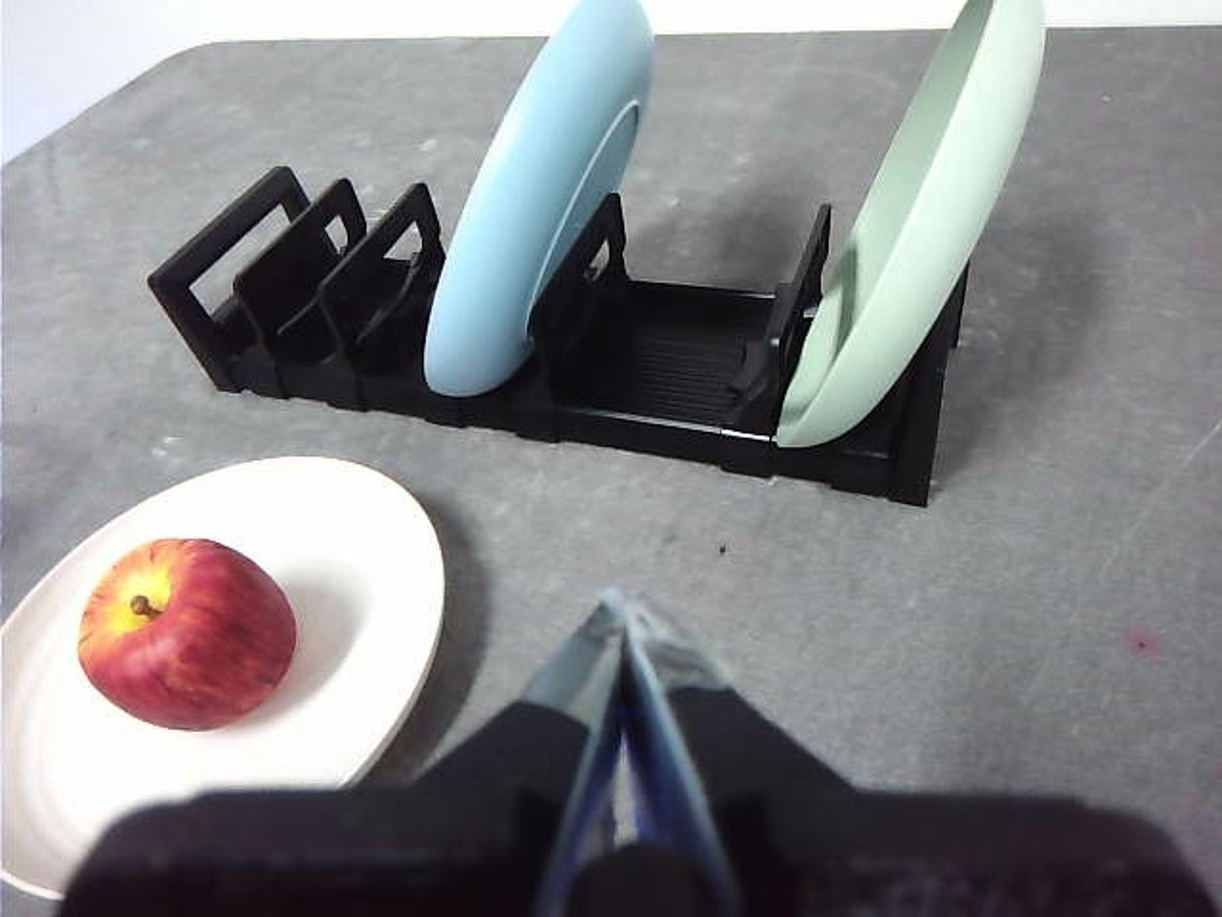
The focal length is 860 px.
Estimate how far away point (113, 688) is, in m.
0.305
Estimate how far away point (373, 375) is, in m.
0.462
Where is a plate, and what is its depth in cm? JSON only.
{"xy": [361, 574], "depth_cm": 38.3}
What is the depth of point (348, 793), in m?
0.057
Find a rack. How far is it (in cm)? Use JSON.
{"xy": [650, 373], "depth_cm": 44.9}
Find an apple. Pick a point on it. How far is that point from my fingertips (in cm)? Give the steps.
Where the fingertips would meet: pixel (625, 622), depth ~ 13.4 cm
Apple: pixel (186, 635), depth ~ 30.3 cm
Ahead = object depth - fingertip depth = 30.3 - 13.4 = 16.9 cm
Right of the fingertips ~ -15.4 cm
Down from the fingertips ~ 3.7 cm
Straight-line distance = sqrt(ahead**2 + right**2 + down**2) = sqrt(16.9**2 + (-15.4)**2 + 3.7**2) = 23.2 cm
